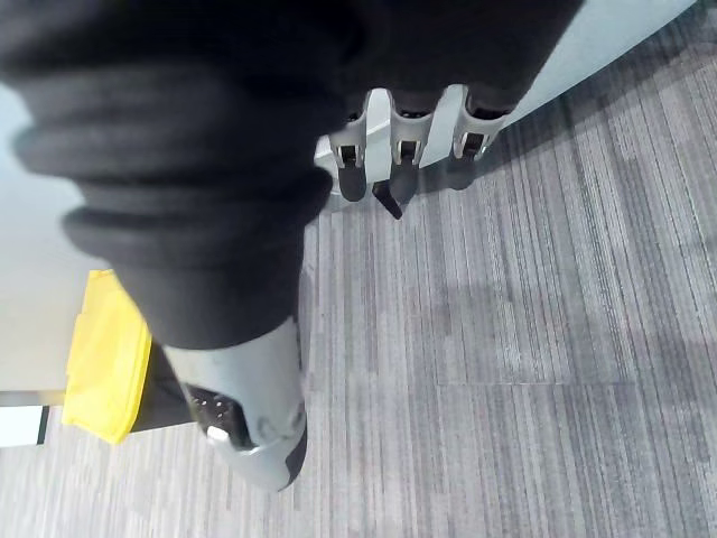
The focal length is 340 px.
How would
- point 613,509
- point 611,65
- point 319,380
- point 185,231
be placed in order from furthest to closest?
point 319,380 > point 611,65 > point 613,509 > point 185,231

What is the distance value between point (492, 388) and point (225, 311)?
0.624 m

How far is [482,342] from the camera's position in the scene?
616mm

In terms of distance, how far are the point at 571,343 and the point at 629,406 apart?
0.347 feet

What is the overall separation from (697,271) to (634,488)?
29.7cm

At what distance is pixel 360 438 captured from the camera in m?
0.742

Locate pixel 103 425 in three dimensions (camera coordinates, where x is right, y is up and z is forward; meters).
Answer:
(-0.472, -0.279, 0.652)

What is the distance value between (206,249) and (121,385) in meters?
0.761

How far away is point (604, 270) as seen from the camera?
20.38 inches

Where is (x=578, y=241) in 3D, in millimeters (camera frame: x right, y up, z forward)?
(375, 64, 550)

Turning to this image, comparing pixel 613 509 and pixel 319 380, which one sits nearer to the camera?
pixel 613 509

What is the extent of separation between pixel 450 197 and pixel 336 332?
427 millimetres

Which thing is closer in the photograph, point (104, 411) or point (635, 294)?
point (635, 294)

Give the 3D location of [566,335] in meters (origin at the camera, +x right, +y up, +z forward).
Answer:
(0.343, -0.086, 0.532)

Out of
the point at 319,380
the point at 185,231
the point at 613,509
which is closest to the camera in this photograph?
the point at 185,231

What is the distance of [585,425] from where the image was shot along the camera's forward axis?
19.17 inches

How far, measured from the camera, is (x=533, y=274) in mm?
586

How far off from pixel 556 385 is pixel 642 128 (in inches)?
16.76

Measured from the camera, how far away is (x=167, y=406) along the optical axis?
0.644m

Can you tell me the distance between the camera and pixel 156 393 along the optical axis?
0.637 meters

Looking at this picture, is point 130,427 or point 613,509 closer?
point 613,509

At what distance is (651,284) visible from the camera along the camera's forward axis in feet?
1.557

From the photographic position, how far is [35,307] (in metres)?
0.771
